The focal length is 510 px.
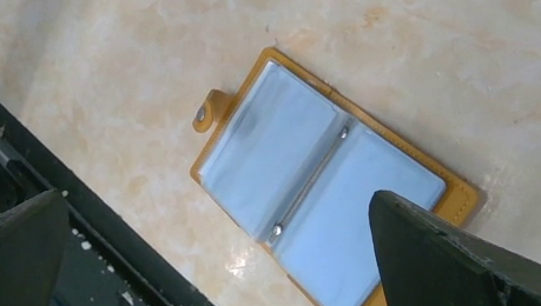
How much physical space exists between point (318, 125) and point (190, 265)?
0.14 metres

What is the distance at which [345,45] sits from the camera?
304 millimetres

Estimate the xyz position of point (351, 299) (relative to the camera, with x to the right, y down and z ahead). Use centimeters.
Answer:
(4.2, 7.7, 27.4)

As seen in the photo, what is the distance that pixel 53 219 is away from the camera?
13.2 centimetres

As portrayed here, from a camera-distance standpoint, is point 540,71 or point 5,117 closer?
point 540,71

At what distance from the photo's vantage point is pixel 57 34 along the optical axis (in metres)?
0.46

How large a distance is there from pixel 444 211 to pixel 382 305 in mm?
59

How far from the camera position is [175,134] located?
0.37 meters

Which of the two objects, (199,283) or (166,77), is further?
(166,77)

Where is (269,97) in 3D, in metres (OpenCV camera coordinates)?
(-0.001, -0.035, 0.317)

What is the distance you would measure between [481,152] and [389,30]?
3.31 inches

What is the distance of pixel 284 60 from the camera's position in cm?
32.1

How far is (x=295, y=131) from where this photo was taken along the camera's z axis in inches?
11.98

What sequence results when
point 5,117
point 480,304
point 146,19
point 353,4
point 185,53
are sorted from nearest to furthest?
1. point 480,304
2. point 353,4
3. point 185,53
4. point 146,19
5. point 5,117

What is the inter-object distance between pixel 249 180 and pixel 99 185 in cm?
15.7

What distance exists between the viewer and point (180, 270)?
0.36m

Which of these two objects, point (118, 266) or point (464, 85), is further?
point (118, 266)

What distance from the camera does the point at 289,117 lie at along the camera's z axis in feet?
1.01

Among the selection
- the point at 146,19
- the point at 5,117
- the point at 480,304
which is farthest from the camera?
the point at 5,117

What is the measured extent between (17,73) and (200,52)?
241mm

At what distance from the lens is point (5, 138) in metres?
0.50

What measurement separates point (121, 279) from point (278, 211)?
15.5 centimetres

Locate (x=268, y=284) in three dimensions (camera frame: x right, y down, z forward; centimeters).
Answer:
(-0.2, 8.1, 31.9)
